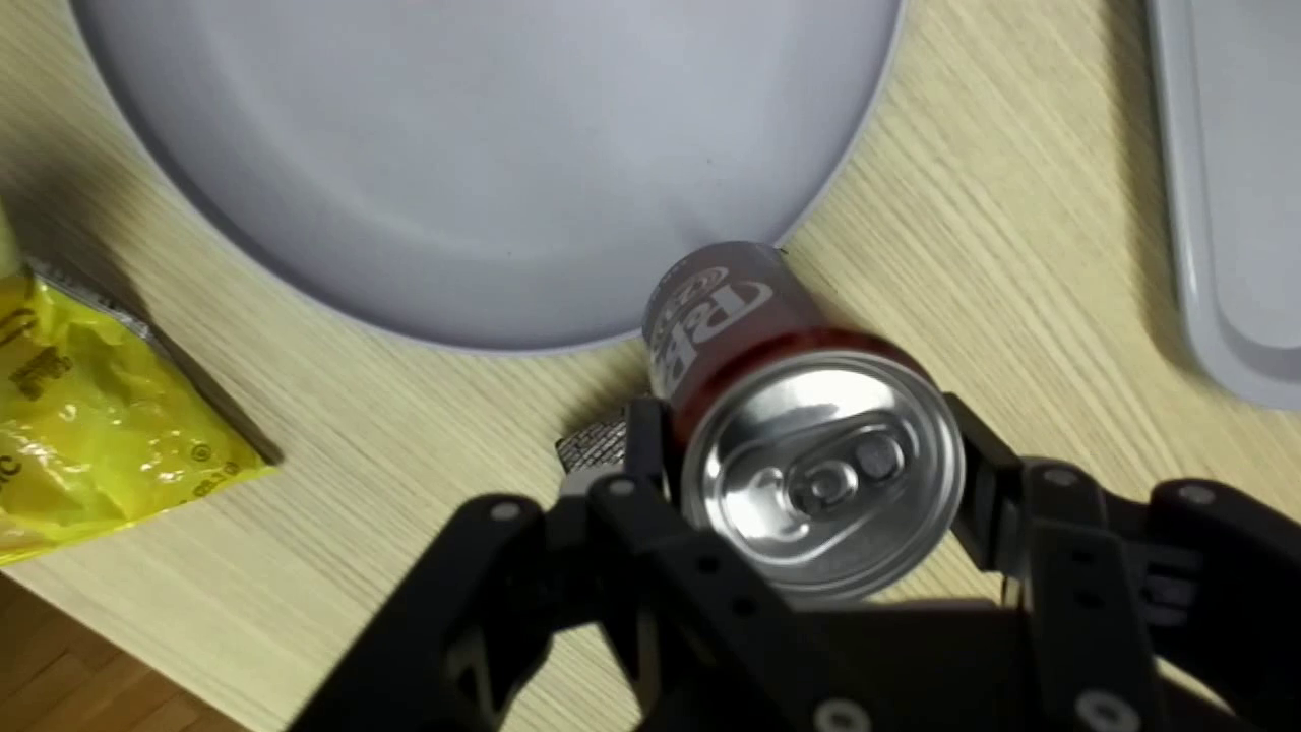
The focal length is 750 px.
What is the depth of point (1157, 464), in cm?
31.0
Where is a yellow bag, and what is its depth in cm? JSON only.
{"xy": [119, 448], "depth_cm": 27.3}
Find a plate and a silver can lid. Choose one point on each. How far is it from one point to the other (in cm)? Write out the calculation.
Plate: at (468, 161), depth ≈ 26.3 cm
Silver can lid: at (824, 466), depth ≈ 14.3 cm
Offset in the image plane ≈ 13.5 cm
Depth offset = 26.3 − 14.3 = 12.0 cm
Distance = √(offset in the image plane² + depth offset²) = √(13.5² + 12.0²) = 18.1 cm
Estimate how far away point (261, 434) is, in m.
0.31
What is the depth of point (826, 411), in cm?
14.2
